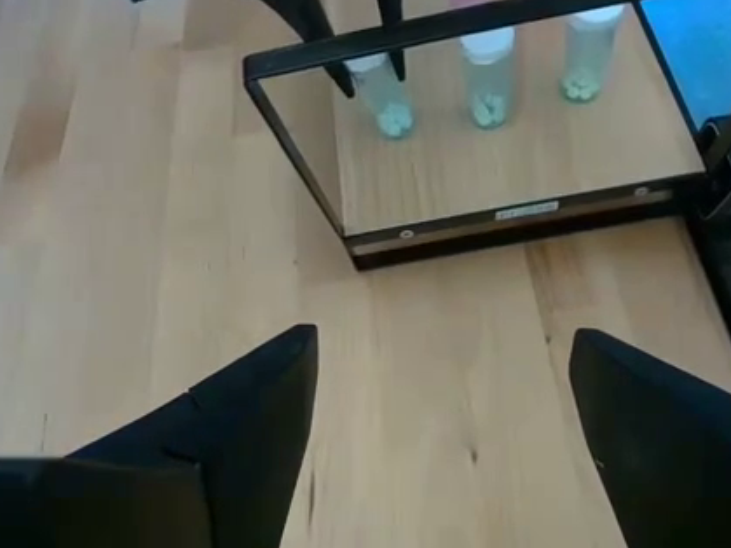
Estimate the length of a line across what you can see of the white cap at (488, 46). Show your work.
True size ≈ 2.5 cm
Edge pixels: (464, 52), (514, 41)
Size in pixels = sqrt((514 - 464)^2 + (52 - 41)^2) = 51 px
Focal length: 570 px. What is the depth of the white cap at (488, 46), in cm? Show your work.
Depth = focal length * true size / size in pixels = 570 * 2.5 / 51 = 27.9 cm
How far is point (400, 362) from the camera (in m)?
0.33
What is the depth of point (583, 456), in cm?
28.9
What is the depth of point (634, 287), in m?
0.32
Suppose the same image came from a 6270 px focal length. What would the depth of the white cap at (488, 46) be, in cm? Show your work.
Depth = focal length * true size / size in pixels = 6270 * 2.5 / 51 = 307.4 cm
